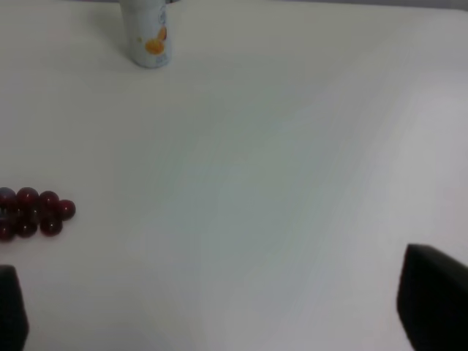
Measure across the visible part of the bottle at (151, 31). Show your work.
Actual size ≈ 4.5 cm
Endpoints: (127, 35), (167, 30)
Apparent size = √((167 − 127)² + (35 − 30)²) = 40 px
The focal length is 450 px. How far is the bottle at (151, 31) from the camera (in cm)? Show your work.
Depth = focal length × actual size / apparent size = 450 × 4.5 / 40 = 50.6 cm
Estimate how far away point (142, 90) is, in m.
0.515
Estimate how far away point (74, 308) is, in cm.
36.8
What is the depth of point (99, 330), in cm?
35.8
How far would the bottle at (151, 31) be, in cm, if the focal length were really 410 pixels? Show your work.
Depth = focal length × actual size / apparent size = 410 × 4.5 / 40 = 46.1 cm
